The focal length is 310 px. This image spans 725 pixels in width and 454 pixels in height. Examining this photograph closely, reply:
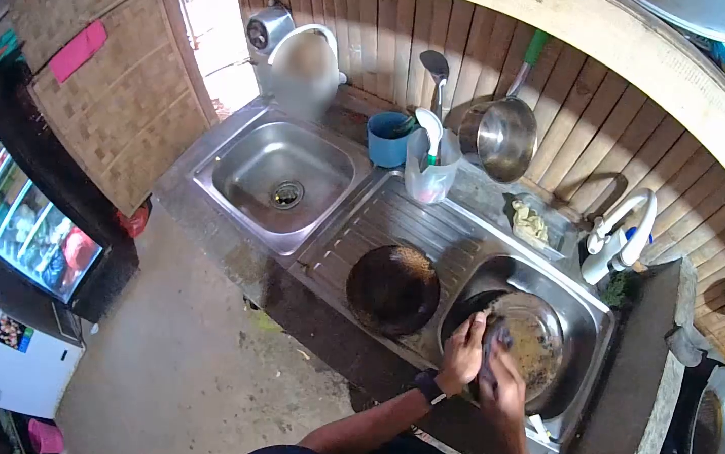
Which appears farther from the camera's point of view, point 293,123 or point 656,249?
point 293,123

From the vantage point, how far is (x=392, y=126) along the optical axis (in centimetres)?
76.3

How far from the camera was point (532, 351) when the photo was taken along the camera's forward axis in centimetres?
43.9

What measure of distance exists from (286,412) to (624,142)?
5.376 ft

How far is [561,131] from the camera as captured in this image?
53.2cm

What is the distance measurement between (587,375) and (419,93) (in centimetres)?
81.0

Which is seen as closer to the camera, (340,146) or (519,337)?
(519,337)

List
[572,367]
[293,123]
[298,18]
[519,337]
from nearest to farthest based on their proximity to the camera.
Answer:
[519,337], [572,367], [298,18], [293,123]

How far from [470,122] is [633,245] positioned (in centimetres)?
38.1

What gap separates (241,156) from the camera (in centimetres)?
96.3

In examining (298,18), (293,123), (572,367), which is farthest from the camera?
(293,123)

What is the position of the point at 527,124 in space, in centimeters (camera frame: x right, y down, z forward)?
(34.1, -22.7, 57.4)

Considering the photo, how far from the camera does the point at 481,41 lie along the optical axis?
1.699 ft

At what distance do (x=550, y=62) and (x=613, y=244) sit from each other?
416 mm

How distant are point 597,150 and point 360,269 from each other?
0.566m

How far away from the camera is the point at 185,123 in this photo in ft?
5.730

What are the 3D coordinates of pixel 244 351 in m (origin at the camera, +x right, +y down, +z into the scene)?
(-0.630, 0.620, 1.441)

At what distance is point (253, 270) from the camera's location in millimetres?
687

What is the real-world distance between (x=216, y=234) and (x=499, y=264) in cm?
74.4

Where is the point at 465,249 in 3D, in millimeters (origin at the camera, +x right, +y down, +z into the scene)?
(239, 50, 701)

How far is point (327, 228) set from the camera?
0.743m

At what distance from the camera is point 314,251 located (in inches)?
28.09

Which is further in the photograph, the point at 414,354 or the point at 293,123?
the point at 293,123
